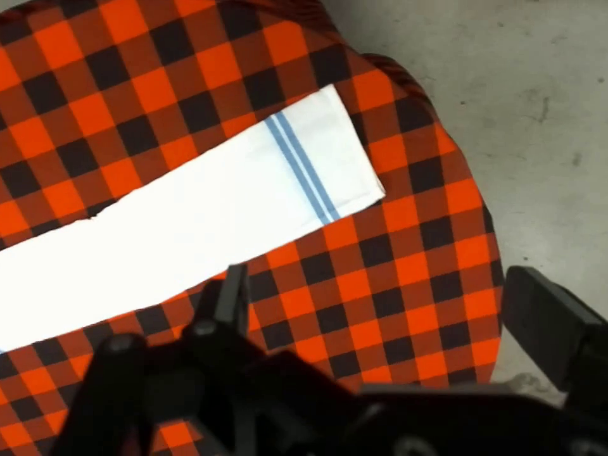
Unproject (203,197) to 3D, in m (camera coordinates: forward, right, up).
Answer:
(0.583, -0.127, 0.039)

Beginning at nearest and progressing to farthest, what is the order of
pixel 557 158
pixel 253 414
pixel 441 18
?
1. pixel 253 414
2. pixel 441 18
3. pixel 557 158

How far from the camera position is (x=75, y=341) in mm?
653

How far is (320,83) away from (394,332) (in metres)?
0.361

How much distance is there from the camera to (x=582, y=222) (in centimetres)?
137.2

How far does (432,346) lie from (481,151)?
0.765 meters

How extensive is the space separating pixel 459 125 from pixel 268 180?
83.7 centimetres

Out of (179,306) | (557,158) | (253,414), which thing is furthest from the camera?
(557,158)

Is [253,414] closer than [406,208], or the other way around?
[253,414]

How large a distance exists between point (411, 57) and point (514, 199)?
19.57 inches

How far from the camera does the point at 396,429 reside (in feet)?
0.253

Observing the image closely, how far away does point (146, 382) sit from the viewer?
3.90 inches

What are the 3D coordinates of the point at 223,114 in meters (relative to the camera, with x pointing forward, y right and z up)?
(0.548, -0.096, 0.135)

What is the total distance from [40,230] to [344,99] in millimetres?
421

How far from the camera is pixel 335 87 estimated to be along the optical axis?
0.541 meters

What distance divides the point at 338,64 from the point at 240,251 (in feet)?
0.861

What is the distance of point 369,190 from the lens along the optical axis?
58.7 cm

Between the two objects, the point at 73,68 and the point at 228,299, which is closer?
the point at 228,299

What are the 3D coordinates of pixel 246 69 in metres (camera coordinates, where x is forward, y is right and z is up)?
(0.531, -0.066, 0.181)

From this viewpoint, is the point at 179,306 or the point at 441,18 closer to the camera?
the point at 179,306

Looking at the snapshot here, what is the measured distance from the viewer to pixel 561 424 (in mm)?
80

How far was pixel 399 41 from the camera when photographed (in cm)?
116.3

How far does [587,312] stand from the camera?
0.129 m
